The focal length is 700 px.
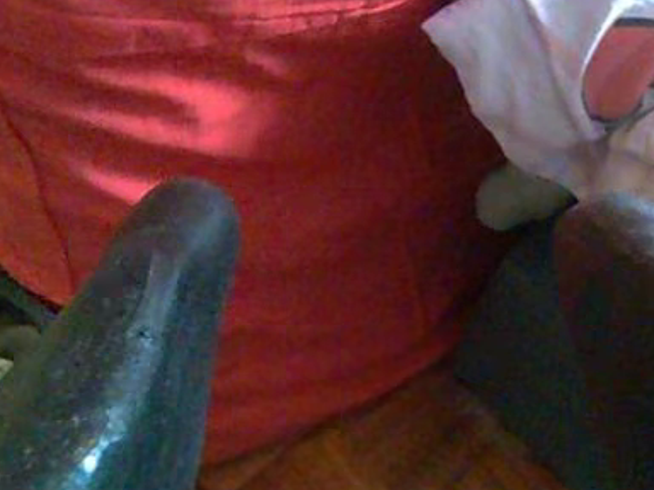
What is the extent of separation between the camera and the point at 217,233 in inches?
3.58

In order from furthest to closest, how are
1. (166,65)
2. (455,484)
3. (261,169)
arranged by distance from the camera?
(455,484) → (261,169) → (166,65)

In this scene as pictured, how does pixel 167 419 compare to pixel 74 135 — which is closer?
pixel 167 419

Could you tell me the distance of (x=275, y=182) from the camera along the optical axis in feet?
1.31

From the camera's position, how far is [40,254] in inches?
15.01

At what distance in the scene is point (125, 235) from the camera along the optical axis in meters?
0.08

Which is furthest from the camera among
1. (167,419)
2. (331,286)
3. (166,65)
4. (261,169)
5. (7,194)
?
(331,286)

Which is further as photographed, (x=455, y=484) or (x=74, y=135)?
(x=455, y=484)

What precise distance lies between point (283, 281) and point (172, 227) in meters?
0.39

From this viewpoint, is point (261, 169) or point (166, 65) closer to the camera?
point (166, 65)

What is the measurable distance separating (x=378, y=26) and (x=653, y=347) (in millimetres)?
297

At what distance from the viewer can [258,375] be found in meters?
0.54

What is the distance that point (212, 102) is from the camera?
1.081 feet

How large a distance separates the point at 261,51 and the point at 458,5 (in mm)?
102

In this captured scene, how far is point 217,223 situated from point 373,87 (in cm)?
31.4

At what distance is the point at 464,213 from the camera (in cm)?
60.2

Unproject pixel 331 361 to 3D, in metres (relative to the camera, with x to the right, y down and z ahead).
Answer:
(0.003, 0.094, 0.578)

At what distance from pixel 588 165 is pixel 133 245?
0.38 meters

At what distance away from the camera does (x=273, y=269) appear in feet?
1.50

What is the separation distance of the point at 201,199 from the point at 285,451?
0.60 meters

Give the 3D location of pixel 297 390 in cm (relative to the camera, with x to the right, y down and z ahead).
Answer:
(-2.5, 11.8, 57.9)

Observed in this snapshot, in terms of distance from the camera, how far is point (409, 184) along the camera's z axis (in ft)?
1.65

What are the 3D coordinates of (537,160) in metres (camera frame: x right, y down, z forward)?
(0.126, -0.051, 0.410)
